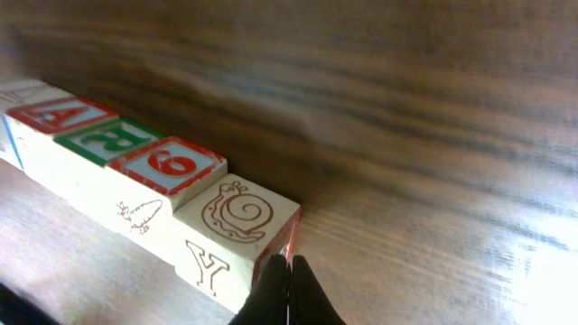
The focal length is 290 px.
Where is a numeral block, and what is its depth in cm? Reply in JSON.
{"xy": [159, 176], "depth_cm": 9.4}
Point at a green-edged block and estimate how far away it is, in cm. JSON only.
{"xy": [113, 138], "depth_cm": 11.2}
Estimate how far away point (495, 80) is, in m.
0.065
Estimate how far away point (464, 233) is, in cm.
8.2
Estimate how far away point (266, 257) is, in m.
0.086
